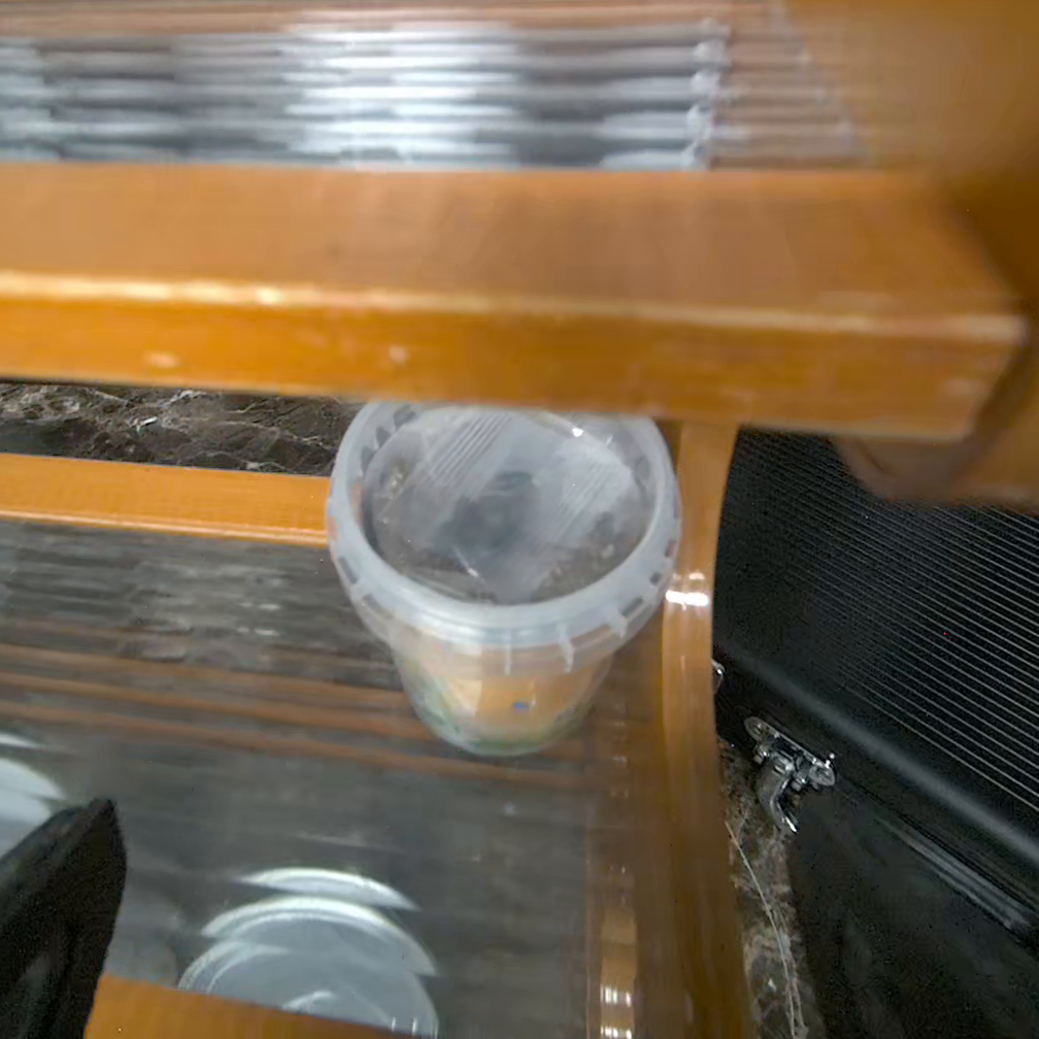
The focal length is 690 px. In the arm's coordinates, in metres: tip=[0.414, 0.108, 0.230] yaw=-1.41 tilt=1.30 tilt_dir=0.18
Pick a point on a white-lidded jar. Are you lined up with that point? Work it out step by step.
White-lidded jar: pixel (512, 619)
Where the gripper would land if lowered straight down: (449, 832)
Error right in the picture ~ 0.011 m
Error up in the picture ~ 0.031 m
Picture right, in the arm's axes = (cos(yaw), sin(yaw)) = (cos(-1.41), sin(-1.41)) = (0.160, -0.987)
Picture up, in the arm's axes = (-sin(yaw), cos(yaw)) = (0.987, 0.160)
Move = error right * picture right + error up * picture up = 0.011 * (0.160, -0.987) + 0.031 * (0.987, 0.160) = (0.032, -0.006) m
Target = tip + move = (0.414, 0.108) + (0.032, -0.006) = (0.446, 0.102) m
Distance to move = sqrt(0.032**2 + (-0.006)**2) = 0.033 m
Lined up (within 0.02 m)? 0.033 >= 0.02, so no
